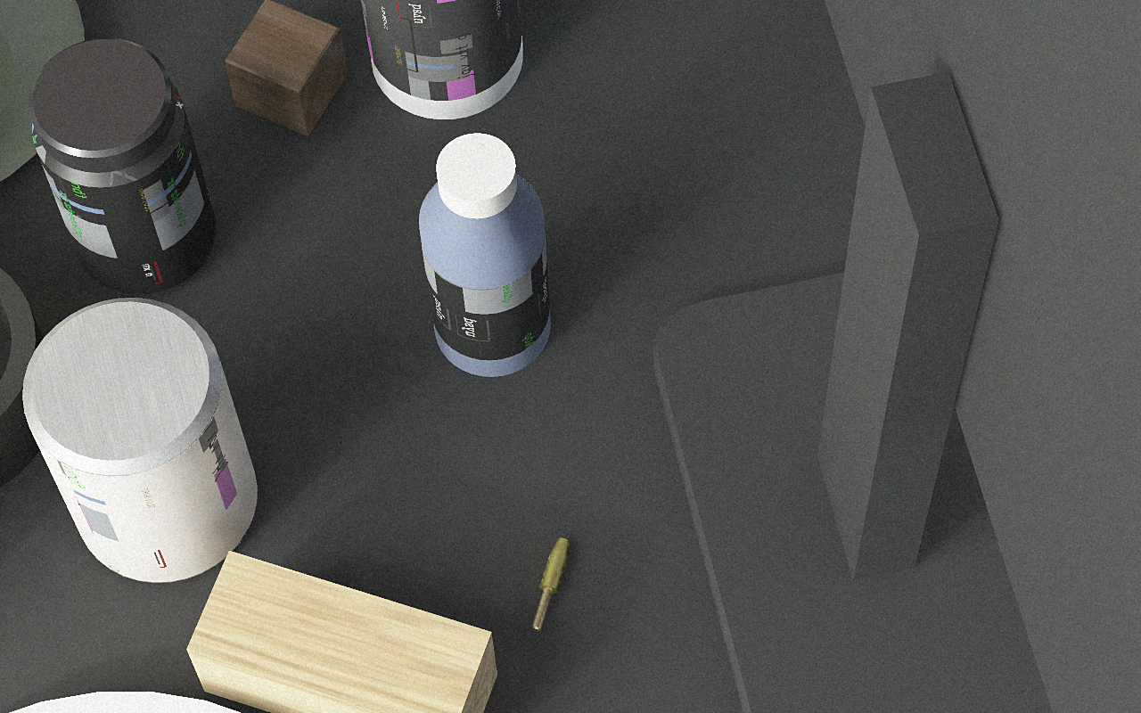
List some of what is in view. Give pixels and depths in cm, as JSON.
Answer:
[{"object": "jar", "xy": [122, 165], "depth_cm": 101.0}, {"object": "bottle", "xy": [485, 258], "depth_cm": 99.6}]

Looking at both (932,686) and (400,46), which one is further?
(400,46)

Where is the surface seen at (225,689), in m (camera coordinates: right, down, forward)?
(-0.134, 0.129, 1.005)

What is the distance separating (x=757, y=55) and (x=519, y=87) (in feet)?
0.350

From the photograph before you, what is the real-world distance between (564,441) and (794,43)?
220 mm

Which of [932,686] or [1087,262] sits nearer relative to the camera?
[1087,262]

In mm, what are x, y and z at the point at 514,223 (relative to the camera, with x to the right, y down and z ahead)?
(-21, -51, 993)

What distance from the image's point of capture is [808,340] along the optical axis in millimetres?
1071

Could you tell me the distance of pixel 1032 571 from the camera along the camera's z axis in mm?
838

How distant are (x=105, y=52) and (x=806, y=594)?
13.75 inches

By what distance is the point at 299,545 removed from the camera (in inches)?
41.13

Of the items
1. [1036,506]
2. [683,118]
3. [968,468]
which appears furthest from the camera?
[683,118]

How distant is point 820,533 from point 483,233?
0.598 ft

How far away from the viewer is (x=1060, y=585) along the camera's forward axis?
2.644 ft

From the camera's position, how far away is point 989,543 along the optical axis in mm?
1028

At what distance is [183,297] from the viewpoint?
43.28 inches

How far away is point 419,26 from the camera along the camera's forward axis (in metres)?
1.075

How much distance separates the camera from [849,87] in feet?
3.741
